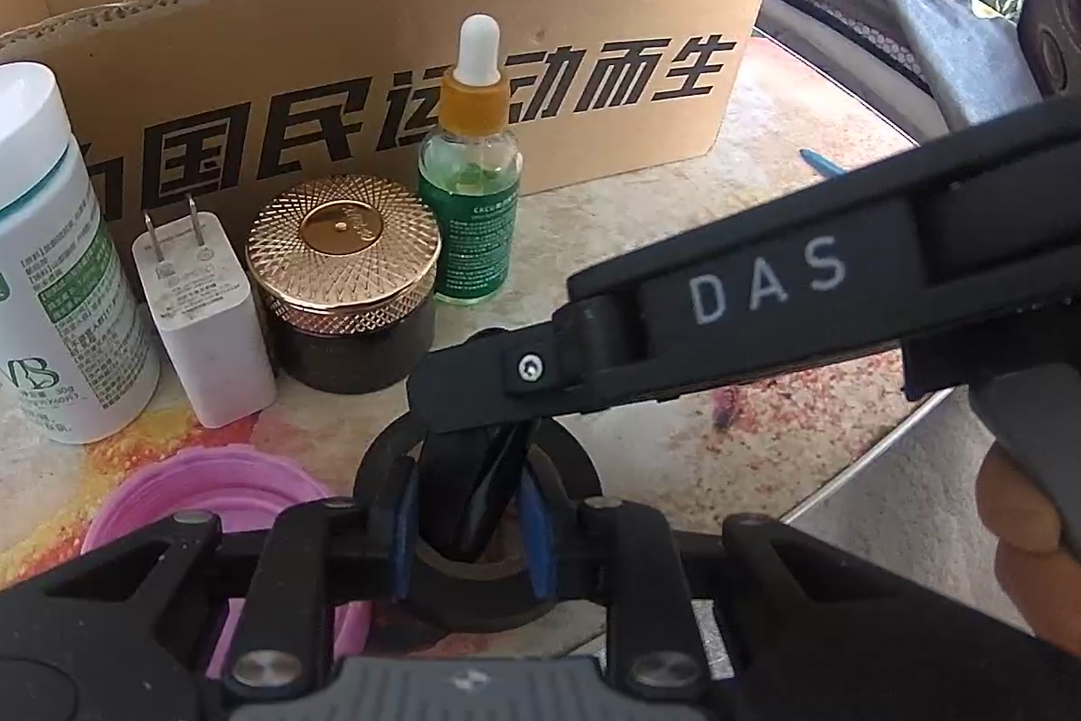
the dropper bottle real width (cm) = 3.1
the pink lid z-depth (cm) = 16.7
